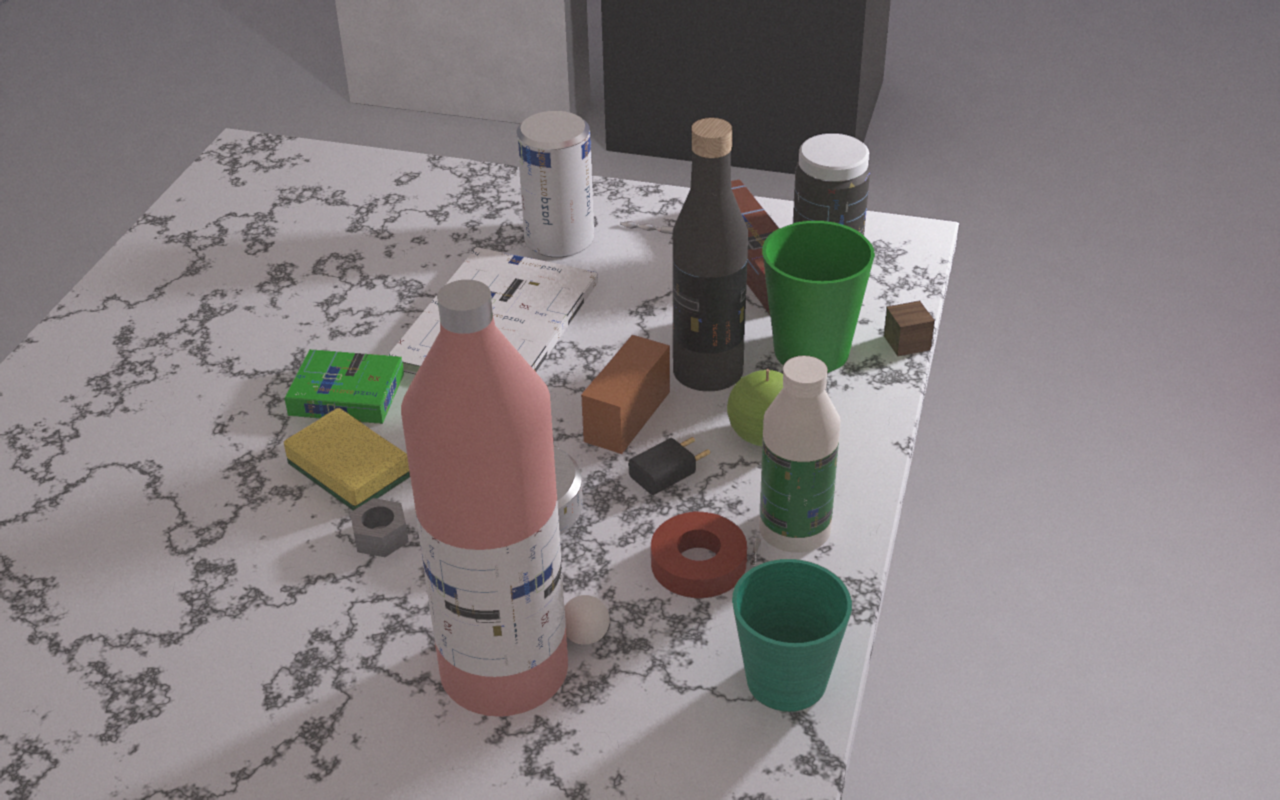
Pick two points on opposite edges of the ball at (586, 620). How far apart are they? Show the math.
Actual size ≈ 3.3 cm
Edge pixels: (585, 595), (588, 643)
Size in the image = √((588 − 585)² + (643 − 595)²) = 48 px
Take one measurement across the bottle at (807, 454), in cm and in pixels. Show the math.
Actual size ≈ 5.3 cm
Edge pixels: (762, 452), (837, 456)
Size in the image = √((837 − 762)² + (456 − 452)²) = 75 px
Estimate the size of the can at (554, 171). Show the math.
Actual size ≈ 13.4 cm
Edge pixels: (551, 111), (560, 257)
Size in the image = √((560 − 551)² + (257 − 111)²) = 146 px
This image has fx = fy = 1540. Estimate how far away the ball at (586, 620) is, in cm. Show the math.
Depth = focal length × actual size / size in the image = 1540 × 3.3 / 48 = 105.9 cm
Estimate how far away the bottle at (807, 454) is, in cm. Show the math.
Depth = focal length × actual size / size in the image = 1540 × 5.3 / 75 = 108.8 cm
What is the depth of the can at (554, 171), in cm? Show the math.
Depth = focal length × actual size / size in the image = 1540 × 13.4 / 146 = 141.3 cm
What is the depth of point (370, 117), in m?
3.485
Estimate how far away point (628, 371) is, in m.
1.228
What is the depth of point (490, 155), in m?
3.346
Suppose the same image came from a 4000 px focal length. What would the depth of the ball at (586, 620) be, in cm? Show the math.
Depth = focal length × actual size / size in the image = 4000 × 3.3 / 48 = 275.0 cm
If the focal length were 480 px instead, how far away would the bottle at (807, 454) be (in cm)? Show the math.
Depth = focal length × actual size / size in the image = 480 × 5.3 / 75 = 33.9 cm
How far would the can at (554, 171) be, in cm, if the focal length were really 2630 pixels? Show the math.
Depth = focal length × actual size / size in the image = 2630 × 13.4 / 146 = 241.4 cm
